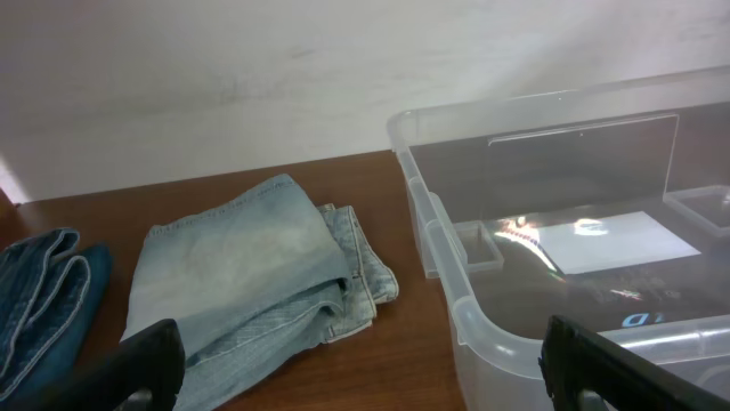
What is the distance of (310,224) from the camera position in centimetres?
38.1

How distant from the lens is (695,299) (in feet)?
0.941

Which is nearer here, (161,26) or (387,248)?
(387,248)

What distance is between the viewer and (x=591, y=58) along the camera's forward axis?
1.893 feet

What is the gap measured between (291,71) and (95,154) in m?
0.352

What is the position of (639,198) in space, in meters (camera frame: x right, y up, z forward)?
(0.301, 0.009, 0.403)

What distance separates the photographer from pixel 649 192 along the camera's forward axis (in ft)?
1.319

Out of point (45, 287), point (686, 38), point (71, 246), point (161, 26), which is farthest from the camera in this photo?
point (686, 38)

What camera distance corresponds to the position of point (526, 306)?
30.9 centimetres

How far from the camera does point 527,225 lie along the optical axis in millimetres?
394

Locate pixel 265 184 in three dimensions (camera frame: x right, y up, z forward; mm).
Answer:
(-119, 26, 438)

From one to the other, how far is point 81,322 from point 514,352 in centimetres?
36.0

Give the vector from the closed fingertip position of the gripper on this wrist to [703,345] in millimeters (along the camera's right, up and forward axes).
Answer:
(116, -14, 30)

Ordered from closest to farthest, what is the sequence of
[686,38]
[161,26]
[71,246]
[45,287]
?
[45,287] → [71,246] → [161,26] → [686,38]

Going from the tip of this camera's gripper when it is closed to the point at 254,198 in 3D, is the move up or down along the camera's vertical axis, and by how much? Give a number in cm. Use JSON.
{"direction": "up", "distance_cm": 4.3}

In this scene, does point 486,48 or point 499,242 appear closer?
point 499,242

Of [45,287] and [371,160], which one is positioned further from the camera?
[371,160]

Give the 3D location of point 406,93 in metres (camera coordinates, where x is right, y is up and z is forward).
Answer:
(0.065, 0.179, 0.584)

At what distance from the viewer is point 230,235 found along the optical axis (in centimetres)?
38.8

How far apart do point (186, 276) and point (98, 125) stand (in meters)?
0.379

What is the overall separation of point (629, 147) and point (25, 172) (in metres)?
0.860

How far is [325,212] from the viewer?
42.4 centimetres

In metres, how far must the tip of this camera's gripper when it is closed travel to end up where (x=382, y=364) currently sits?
0.202

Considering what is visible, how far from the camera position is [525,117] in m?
0.354

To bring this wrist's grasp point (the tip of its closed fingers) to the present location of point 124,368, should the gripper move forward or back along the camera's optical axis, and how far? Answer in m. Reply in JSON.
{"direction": "back", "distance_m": 0.023}

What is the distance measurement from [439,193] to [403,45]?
278mm

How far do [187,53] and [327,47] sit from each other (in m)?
0.203
